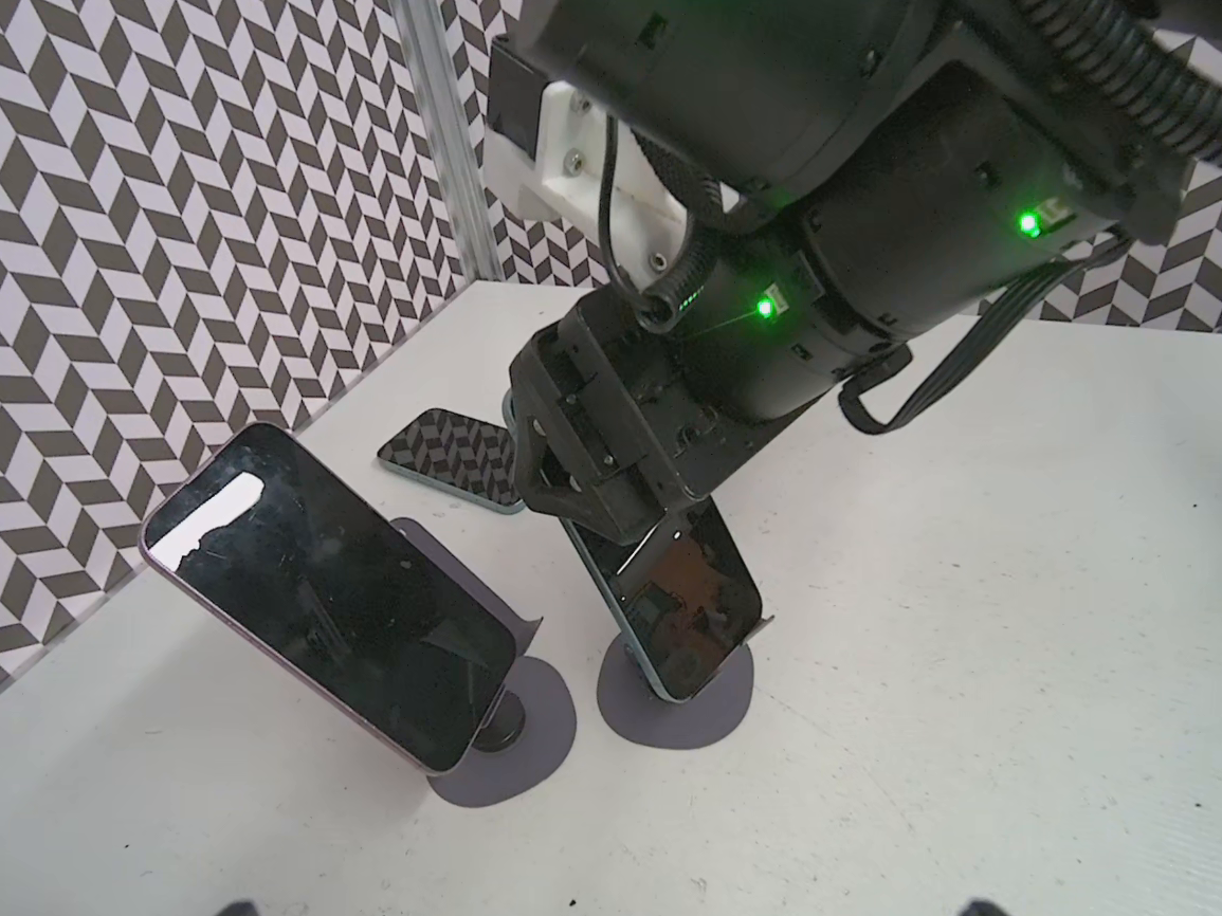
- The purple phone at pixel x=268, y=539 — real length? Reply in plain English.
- I make the purple phone at pixel x=268, y=539 about 151mm.
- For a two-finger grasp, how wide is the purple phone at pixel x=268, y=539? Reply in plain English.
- Maybe 70mm.
